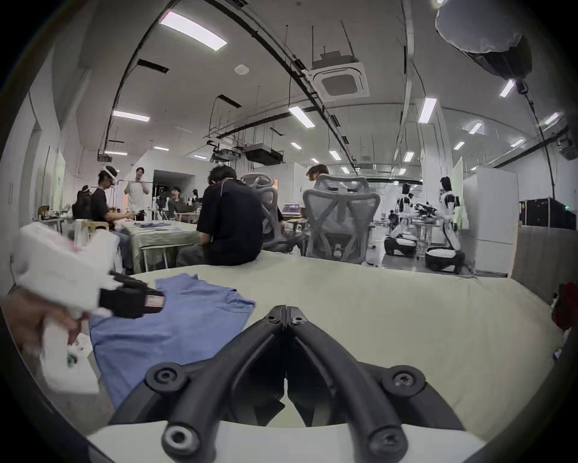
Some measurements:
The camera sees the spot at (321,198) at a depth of 3 ft.
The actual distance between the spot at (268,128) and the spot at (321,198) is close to 24 ft.
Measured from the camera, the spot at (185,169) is 19 ft away.
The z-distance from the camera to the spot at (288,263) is 3 ft.
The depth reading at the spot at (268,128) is 22 ft.
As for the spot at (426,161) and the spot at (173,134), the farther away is the spot at (173,134).
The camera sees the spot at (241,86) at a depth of 13 ft.
